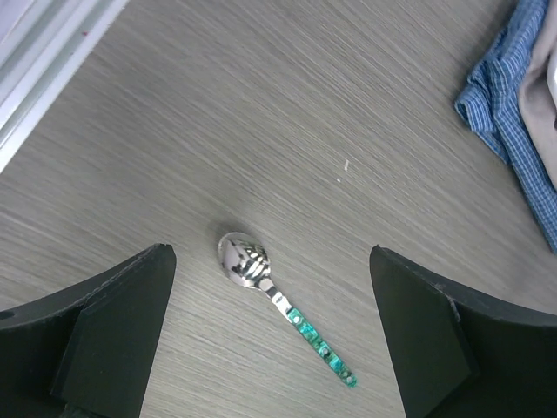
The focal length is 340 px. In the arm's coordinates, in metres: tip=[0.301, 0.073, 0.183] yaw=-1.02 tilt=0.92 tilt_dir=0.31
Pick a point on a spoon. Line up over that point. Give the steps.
Spoon: at (242, 256)
Going straight down, the gripper lands at: (217, 232)
Gap right in the picture ≈ 0.018 m
Gap up in the picture ≈ -0.019 m
Picture right, in the arm's axes = (cos(yaw), sin(yaw)) = (cos(-1.02), sin(-1.02)) = (0.523, -0.852)
Picture up, in the arm's axes = (-sin(yaw), cos(yaw)) = (0.852, 0.523)
Move = gap right × picture right + gap up × picture up = 0.018 × (0.523, -0.852) + (-0.019) × (0.852, 0.523) = (-0.007, -0.025) m
Target = tip + move = (0.301, 0.073) + (-0.007, -0.025) = (0.294, 0.048) m
Distance to move = √((-0.007)² + (-0.025)²) = 0.026 m
Lined up before moving (within 0.02 m)? 0.026 ≥ 0.02, so no
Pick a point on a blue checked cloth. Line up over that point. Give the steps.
Blue checked cloth: at (486, 104)
Going straight down, the gripper lands at: (217, 232)
Gap right in the picture ≈ 0.287 m
Gap up in the picture ≈ 0.137 m
Picture right, in the arm's axes = (cos(yaw), sin(yaw)) = (cos(-1.02), sin(-1.02)) = (0.523, -0.852)
Picture up, in the arm's axes = (-sin(yaw), cos(yaw)) = (0.852, 0.523)
Move = gap right × picture right + gap up × picture up = 0.287 × (0.523, -0.852) + 0.137 × (0.852, 0.523) = (0.267, -0.173) m
Target = tip + move = (0.301, 0.073) + (0.267, -0.173) = (0.568, -0.100) m
Distance to move = √(0.267² + (-0.173)²) = 0.318 m
Lined up before moving (within 0.02 m)? 0.318 ≥ 0.02, so no
